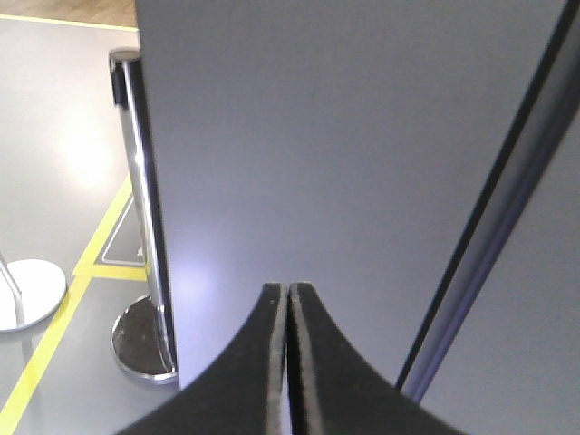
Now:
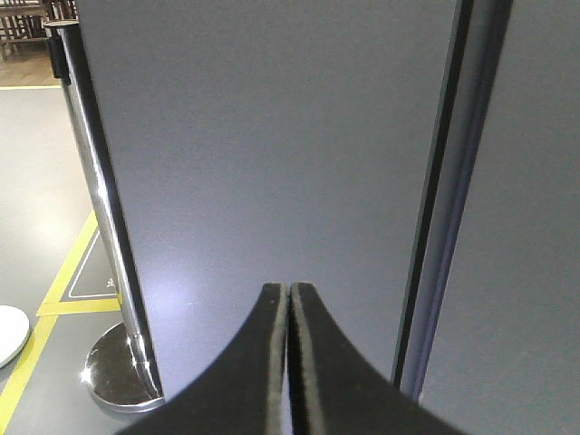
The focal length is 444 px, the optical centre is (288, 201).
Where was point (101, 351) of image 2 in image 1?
[128, 320]
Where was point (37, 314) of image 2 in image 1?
[73, 273]
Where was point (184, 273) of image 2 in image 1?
[212, 321]
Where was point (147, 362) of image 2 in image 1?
[166, 337]
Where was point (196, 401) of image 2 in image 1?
on the gripper
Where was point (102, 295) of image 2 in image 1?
[132, 264]
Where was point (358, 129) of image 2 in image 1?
[380, 240]
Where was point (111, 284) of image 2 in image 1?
[141, 253]
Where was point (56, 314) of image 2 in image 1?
[90, 275]
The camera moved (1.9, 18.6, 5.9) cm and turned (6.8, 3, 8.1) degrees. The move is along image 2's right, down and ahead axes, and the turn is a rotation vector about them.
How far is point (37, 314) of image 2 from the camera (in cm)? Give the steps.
Same point in image 1: (73, 273)
Lens distortion: small
Corrected for the turn = (73, 273) rotated by (-6.8, -3, -8.1) degrees = (53, 365)
Parallax in y = 365 - 314 = 51 px
Pixels from centre = 365 - 201 = 164 px
Depth = (focal length × move down - pixels from centre × move ahead) / parallax = (444 × 18.6 - 164 × 5.9) / 51 = (8258.4 - 967.6) / 51 = 7290.8 / 51 = 143.0 cm
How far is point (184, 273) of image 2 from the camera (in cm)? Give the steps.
Same point in image 1: (212, 321)
Lens distortion: small
Corrected for the turn = (212, 321) rotated by (-6.8, -3, -8.1) degrees = (207, 393)
Parallax in y = 393 - 273 = 120 px
Pixels from centre = 393 - 201 = 192 px
Depth = (focal length × move down - pixels from centre × move ahead) / parallax = (444 × 18.6 - 192 × 5.9) / 120 = (8258.4 - 1132.8) / 120 = 7125.6 / 120 = 59.4 cm
